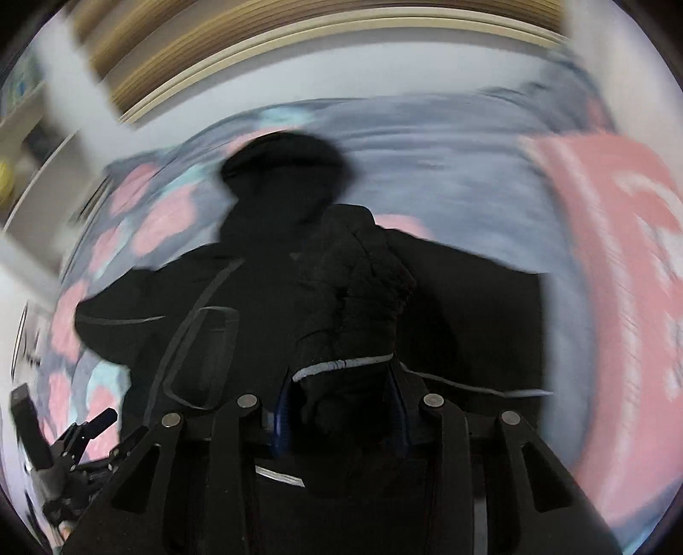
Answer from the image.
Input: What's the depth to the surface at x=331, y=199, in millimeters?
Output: approximately 490 millimeters
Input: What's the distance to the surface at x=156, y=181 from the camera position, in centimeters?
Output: approximately 78.4 centimeters
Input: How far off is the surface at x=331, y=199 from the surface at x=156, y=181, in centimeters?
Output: approximately 77.8 centimeters
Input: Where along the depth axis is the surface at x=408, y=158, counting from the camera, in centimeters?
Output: approximately 51.2 centimeters
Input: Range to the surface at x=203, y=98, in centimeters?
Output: approximately 57.9 centimeters
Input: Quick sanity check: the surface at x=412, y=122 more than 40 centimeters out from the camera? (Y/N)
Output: Y
